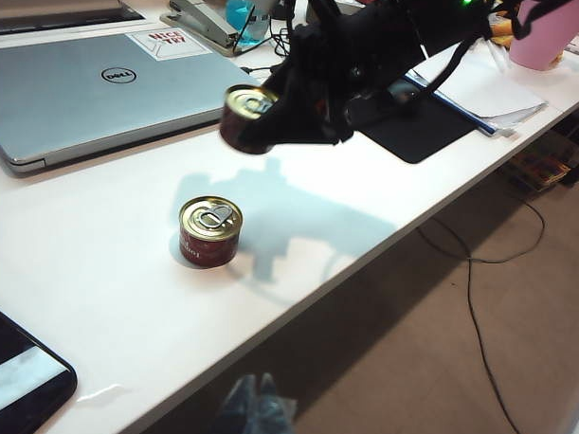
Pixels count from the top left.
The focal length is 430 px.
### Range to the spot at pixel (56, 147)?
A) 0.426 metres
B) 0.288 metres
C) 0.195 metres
A

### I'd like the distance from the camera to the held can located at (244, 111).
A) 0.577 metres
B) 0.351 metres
B

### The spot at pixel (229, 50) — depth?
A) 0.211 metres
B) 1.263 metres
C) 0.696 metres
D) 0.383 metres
C

